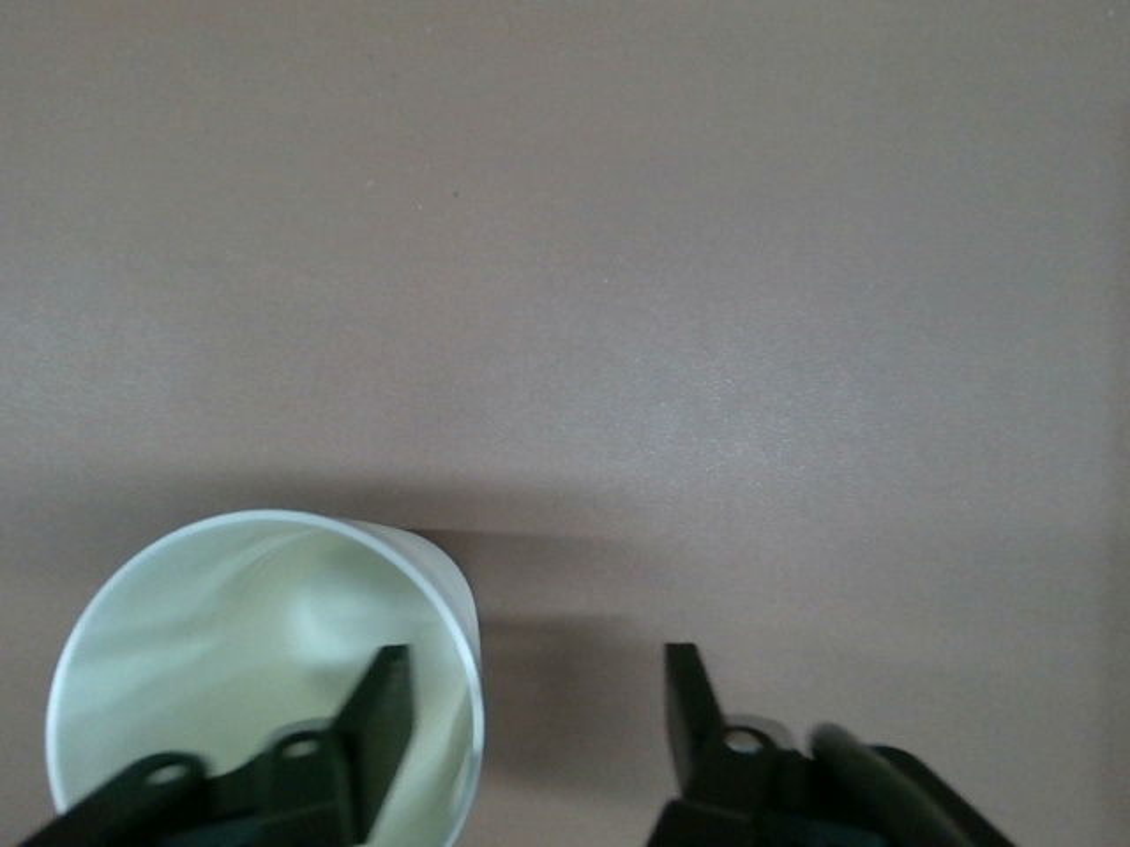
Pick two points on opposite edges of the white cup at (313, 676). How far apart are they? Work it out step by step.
Physical span ~ 7.3 cm
Opposite edges: (65, 648), (481, 695)
Span in pixels = sqrt((481 - 65)**2 + (695 - 648)**2) = 419 px
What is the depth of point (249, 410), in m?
0.201
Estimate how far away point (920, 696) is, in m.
0.202
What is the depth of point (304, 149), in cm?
20.7
